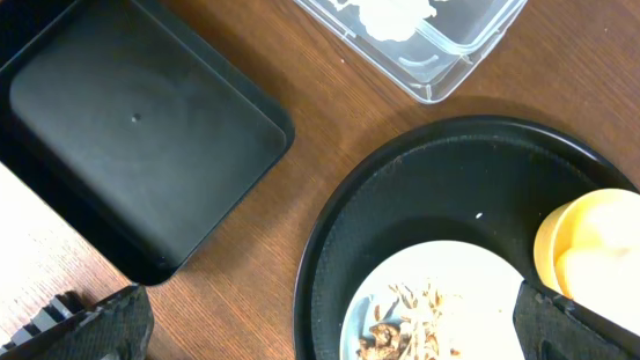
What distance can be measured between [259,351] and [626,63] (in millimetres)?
474

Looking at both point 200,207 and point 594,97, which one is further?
point 594,97

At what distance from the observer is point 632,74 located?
0.38 meters

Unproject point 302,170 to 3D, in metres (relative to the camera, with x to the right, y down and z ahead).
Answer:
(-0.016, -0.009, 0.358)

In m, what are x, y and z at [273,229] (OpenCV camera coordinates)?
(-0.042, 0.046, 0.352)

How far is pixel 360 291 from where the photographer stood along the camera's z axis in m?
0.33

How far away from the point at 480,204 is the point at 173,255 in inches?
11.46

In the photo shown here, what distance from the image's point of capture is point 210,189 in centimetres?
35.1

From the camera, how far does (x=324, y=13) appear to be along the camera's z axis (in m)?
0.37

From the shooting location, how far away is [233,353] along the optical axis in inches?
13.38

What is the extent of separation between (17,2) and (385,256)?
0.40m

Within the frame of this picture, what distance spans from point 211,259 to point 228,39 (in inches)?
8.34

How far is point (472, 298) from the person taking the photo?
13.44 inches

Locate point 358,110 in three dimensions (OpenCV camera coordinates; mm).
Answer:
(38, -68, 366)

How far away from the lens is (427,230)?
0.35 metres

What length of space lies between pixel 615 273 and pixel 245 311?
30.2 cm

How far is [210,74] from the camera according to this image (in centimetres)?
36.1

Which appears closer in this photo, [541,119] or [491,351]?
[491,351]

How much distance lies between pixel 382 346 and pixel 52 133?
356 mm

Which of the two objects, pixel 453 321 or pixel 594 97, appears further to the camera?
pixel 594 97

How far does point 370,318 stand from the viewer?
1.101 feet
